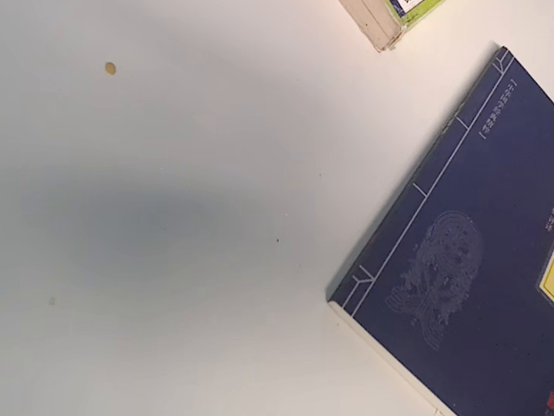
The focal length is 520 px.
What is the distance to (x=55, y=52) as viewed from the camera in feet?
0.704

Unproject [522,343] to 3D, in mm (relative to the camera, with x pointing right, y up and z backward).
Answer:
(124, -65, -249)

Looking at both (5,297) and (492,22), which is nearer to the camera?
(5,297)

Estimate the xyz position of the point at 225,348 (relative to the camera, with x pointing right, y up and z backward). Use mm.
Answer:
(-16, -49, -213)

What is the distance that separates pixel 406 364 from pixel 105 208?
0.135m

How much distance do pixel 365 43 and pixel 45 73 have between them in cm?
14.1

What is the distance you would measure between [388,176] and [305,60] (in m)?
0.067

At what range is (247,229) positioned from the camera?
0.735ft

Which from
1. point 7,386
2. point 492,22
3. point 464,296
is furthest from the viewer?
point 492,22

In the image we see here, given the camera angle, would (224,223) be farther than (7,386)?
Yes

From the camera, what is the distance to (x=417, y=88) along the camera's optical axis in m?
0.266

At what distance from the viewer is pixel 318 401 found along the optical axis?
0.219m

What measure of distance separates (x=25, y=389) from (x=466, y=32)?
0.846 feet

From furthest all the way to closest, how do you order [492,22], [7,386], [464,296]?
[492,22] > [464,296] > [7,386]

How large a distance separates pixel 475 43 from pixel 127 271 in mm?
219

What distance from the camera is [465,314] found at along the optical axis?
0.795ft

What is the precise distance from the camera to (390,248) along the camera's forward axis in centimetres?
23.8

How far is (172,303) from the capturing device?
8.28 inches

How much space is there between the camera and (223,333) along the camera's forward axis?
21.3 centimetres

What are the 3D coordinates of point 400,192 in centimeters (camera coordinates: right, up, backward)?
(6.2, 0.6, -24.9)

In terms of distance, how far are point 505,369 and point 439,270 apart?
0.056 meters

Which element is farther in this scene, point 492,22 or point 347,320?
point 492,22

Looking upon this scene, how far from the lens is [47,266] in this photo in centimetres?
20.1
